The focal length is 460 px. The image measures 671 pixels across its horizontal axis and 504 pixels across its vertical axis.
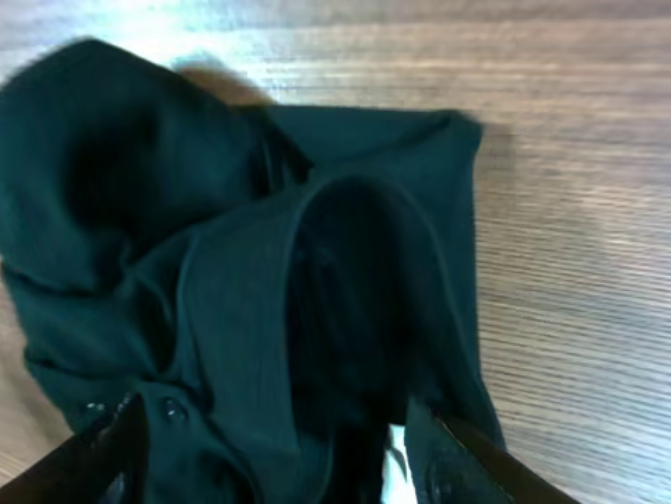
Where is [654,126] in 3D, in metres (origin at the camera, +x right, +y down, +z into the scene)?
(0.103, -0.041, 0.158)

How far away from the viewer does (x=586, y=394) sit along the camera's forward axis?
0.597ft

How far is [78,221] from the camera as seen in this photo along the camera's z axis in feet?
0.519

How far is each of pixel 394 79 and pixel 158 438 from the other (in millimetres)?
175

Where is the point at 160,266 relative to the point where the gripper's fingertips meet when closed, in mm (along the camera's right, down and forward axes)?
(-58, -29, 76)

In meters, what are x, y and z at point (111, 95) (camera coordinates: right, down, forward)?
(-0.083, -0.058, 0.158)

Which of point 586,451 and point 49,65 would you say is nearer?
point 49,65

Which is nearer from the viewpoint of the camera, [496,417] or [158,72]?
[158,72]

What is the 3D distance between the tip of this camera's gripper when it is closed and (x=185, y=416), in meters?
0.101

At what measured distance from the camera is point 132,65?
0.532ft

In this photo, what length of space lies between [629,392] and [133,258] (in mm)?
193

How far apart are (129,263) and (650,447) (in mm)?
208

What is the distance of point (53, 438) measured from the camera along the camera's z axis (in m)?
0.283

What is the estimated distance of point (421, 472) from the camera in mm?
90

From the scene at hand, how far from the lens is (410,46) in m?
0.173

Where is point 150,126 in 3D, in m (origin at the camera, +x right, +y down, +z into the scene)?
(-0.070, -0.048, 0.165)

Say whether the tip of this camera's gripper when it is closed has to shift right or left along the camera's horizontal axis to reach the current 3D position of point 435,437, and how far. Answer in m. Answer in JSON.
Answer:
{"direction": "right", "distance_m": 0.028}

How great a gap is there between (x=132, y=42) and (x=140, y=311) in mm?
129

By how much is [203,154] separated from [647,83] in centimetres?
15.3

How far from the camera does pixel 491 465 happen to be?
0.219ft

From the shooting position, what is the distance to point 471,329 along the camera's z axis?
177 mm

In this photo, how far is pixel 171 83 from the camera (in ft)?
0.548

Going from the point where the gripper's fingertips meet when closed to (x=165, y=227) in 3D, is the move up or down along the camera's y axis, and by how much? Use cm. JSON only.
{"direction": "up", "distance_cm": 4.4}

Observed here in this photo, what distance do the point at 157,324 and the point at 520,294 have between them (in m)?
0.141
